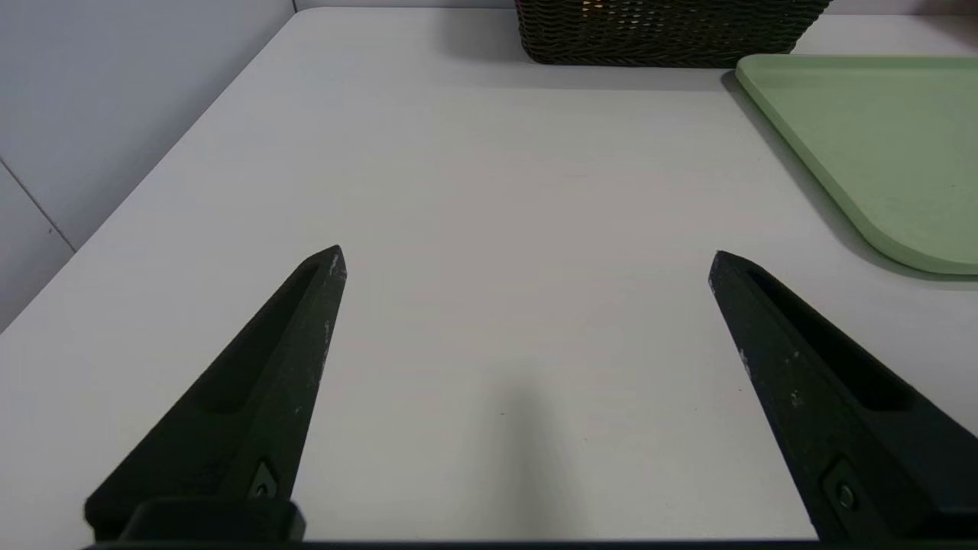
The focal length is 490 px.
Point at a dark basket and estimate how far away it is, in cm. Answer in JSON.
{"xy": [665, 34], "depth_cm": 41.0}
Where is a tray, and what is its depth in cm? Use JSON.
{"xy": [878, 138], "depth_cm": 34.7}
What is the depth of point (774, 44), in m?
0.418
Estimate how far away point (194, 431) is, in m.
0.069
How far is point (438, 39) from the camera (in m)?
0.485
